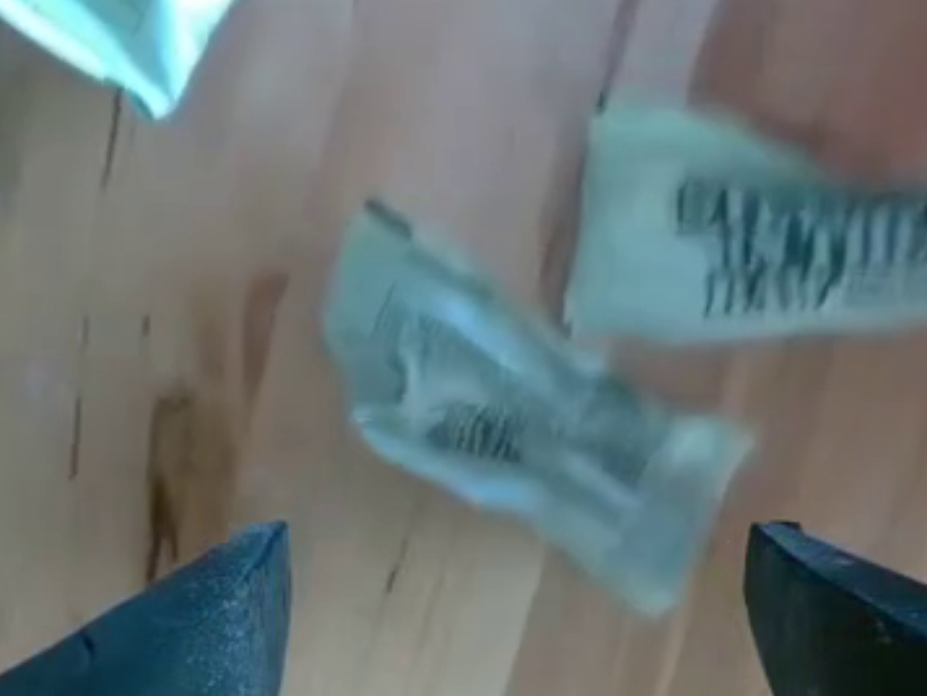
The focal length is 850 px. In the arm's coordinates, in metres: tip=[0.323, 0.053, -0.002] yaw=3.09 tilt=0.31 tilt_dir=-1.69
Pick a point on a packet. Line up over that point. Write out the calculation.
Packet: pixel (492, 409)
Spot straight below the gripper: (527, 542)
Gap right in the picture ~ -0.005 m
Gap up in the picture ~ 0.019 m
Picture right, in the arm's axes = (cos(yaw), sin(yaw)) = (cos(3.09), sin(3.09)) = (-0.999, 0.052)
Picture up, in the arm's axes = (-sin(yaw), cos(yaw)) = (-0.052, -0.999)
Move = gap right * picture right + gap up * picture up = -0.005 * (-0.999, 0.052) + 0.019 * (-0.052, -0.999) = (0.004, -0.019) m
Goal = tip + move = (0.323, 0.053) + (0.004, -0.019) = (0.327, 0.034) m
Length of the move = sqrt(0.004**2 + (-0.019)**2) = 0.019 m
Lined up already (within 0.02 m)? 0.019 < 0.02, so yes
